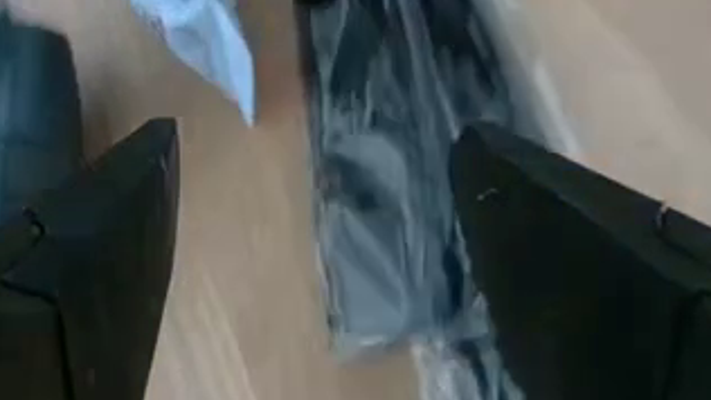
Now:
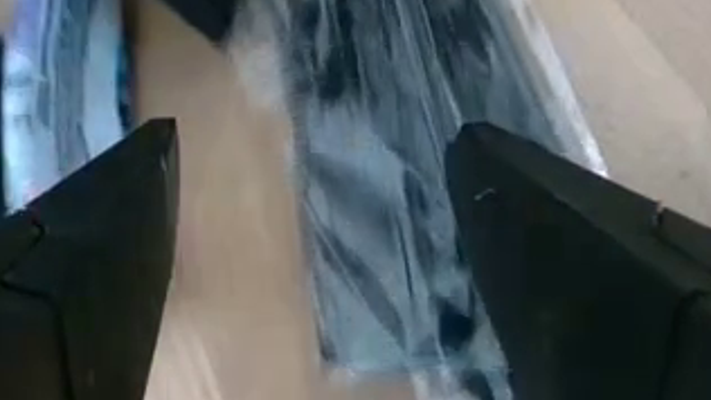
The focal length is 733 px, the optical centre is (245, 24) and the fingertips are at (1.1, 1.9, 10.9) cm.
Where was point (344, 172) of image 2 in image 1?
[354, 160]
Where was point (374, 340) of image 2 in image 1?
[376, 312]
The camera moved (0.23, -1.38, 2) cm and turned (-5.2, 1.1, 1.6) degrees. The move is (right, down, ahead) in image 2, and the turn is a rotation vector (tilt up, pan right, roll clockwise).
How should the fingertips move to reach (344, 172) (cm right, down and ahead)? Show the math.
In image 1: (354, 160)
Lens distortion: small
Corrected for the turn = (354, 160) rotated by (5.2, -1.1, -1.6) degrees = (341, 89)
Shift in y = 89 − 172 = -83 px
Pixels from centre = 89 − 24 = 65 px
Depth = (focal length × move down − pixels from centre × move ahead) / shift = (733 × (-1.38) − 65 × 2) / (-83) = (-1011.54 − 130) / (-83) = -1141.54 / (-83) = 13.8 cm
Right of the camera = (x − centre x) × depth / focal length = (344 − 245) × 13.8 / 733 = 1.9 cm
Down from the camera = (y − centre y) × depth / focal length = (172 − 24) × 13.8 / 733 = 2.8 cm
From the fingertips = (right, down, depth) − fingertips = (1.9, 2.8, 13.8) − (1.1, 1.9, 10.9) = (0.8, 0.9, 2.9) cm
If I closed now, would that point be between the fingertips? no
